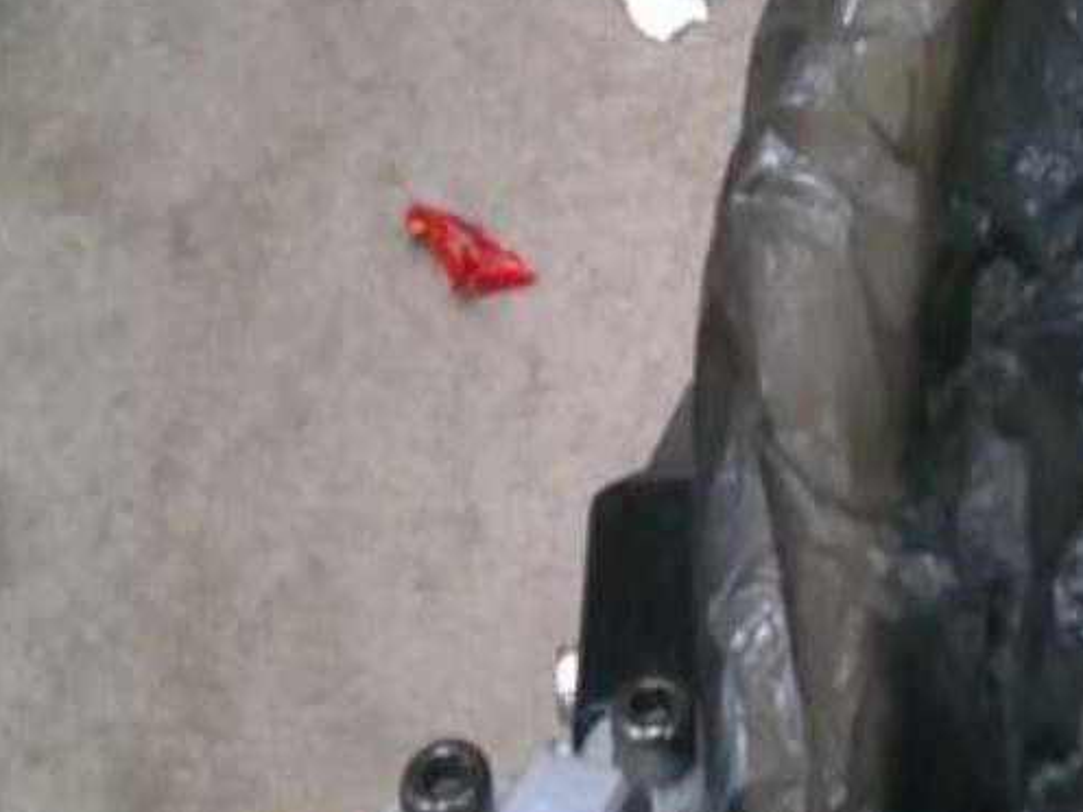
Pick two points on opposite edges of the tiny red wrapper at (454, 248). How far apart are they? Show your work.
True size ≈ 7.6 cm
Opposite edges: (407, 213), (508, 289)
Apparent size = √((508 − 407)² + (289 − 213)²) = 126 px
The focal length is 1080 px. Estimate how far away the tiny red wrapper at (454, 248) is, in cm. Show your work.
Distance = focal length × true size / apparent size = 1080 × 7.6 / 126 = 65.1 cm
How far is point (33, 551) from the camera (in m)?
0.56
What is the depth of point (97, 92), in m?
0.72
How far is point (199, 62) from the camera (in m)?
0.74
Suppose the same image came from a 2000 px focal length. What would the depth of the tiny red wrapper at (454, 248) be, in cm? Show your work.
Distance = focal length × true size / apparent size = 2000 × 7.6 / 126 = 120.6 cm
